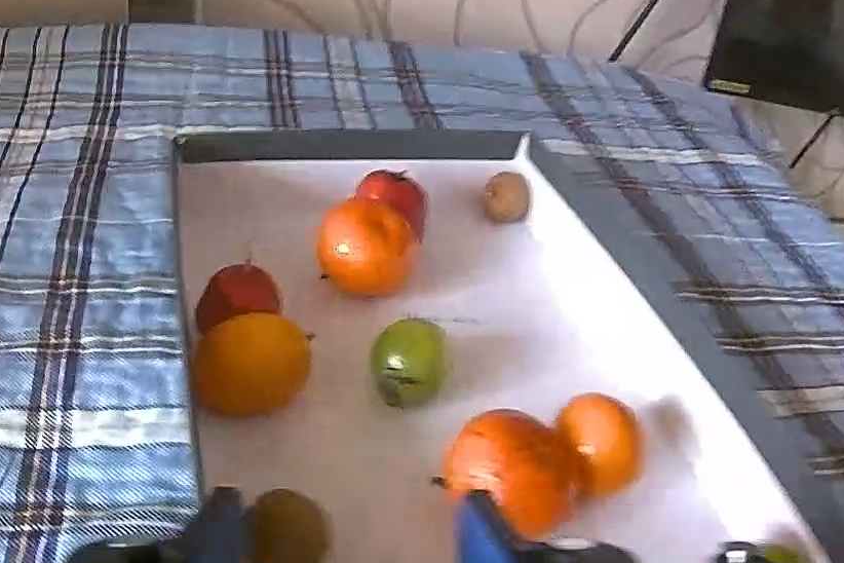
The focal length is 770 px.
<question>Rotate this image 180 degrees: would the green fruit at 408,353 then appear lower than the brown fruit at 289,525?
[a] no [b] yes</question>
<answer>[b] yes</answer>
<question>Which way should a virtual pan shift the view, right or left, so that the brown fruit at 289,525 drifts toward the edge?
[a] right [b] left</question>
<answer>[a] right</answer>
